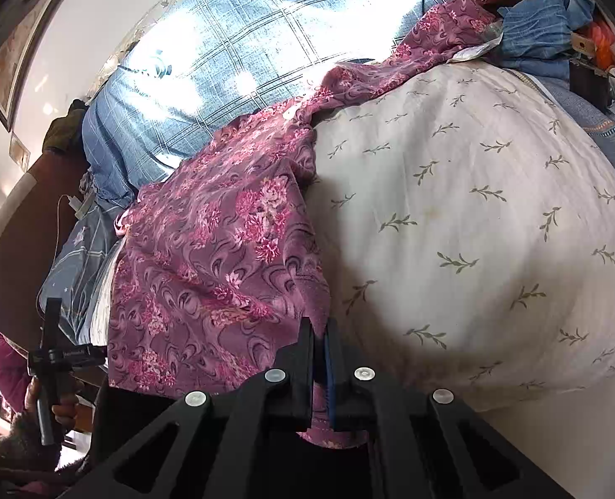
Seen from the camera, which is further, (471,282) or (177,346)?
(177,346)

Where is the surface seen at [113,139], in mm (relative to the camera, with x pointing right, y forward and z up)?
(-623, 595, 359)

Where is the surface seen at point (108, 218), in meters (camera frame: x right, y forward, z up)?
(-0.641, 0.638, 0.104)

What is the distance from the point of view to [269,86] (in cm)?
45.5

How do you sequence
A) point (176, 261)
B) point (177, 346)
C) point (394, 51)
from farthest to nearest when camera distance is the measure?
point (394, 51), point (176, 261), point (177, 346)

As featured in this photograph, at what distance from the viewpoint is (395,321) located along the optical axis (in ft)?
0.46

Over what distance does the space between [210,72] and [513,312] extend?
656 millimetres

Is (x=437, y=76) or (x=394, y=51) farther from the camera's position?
(x=394, y=51)

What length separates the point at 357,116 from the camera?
248 mm

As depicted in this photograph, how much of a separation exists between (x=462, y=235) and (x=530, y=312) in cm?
6.6

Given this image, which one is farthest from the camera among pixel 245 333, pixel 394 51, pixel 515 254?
pixel 394 51

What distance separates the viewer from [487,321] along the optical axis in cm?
11.4

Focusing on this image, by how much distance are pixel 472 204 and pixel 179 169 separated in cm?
59.4

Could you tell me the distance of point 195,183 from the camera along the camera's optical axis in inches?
15.54

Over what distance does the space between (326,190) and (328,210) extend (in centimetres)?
2.4

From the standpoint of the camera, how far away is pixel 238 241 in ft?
0.61

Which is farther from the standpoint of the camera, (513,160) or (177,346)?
(177,346)

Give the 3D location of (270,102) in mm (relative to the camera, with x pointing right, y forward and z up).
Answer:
(-81, 485, 317)

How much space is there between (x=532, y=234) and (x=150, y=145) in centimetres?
79.3

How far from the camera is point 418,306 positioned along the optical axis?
0.453 feet

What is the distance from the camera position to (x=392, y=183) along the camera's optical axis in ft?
0.57

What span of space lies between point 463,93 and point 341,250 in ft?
0.69

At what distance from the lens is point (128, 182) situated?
0.66m
